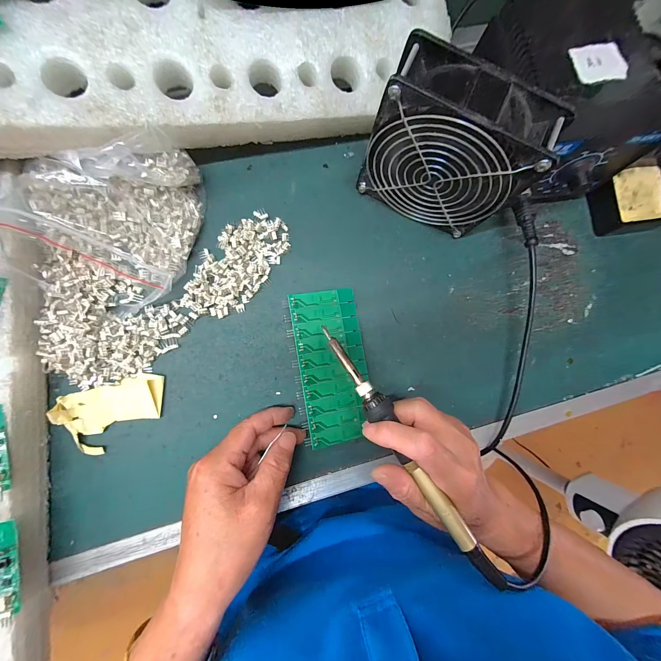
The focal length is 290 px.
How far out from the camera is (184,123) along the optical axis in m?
0.220

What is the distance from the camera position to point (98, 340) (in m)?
0.244

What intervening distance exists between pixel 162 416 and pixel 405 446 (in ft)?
0.692

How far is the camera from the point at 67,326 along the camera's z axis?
235 mm

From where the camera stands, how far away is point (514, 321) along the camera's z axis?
292mm

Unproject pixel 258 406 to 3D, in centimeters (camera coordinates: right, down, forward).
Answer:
(-6.7, 7.0, 26.5)

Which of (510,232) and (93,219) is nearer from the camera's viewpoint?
(93,219)

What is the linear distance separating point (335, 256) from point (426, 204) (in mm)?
96

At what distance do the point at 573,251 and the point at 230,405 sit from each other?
1.261 feet

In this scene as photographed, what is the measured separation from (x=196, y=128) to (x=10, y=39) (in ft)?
0.378

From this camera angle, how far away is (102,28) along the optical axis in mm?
200

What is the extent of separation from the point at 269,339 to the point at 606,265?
0.362 metres

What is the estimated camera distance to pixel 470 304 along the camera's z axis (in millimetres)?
291

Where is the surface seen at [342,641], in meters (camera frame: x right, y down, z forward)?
(0.007, 0.197, 0.181)

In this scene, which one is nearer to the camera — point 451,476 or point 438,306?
point 451,476

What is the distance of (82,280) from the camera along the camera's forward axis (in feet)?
0.810

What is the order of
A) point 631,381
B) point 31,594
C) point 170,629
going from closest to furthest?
point 170,629 → point 31,594 → point 631,381

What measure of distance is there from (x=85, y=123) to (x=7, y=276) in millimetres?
132

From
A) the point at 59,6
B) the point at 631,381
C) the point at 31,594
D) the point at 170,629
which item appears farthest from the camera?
the point at 631,381

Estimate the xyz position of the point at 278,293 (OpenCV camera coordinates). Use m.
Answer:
(-0.050, -0.035, 0.274)

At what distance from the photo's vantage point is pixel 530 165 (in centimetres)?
18.6

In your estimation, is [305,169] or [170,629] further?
[305,169]

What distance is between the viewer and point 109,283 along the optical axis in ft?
0.830
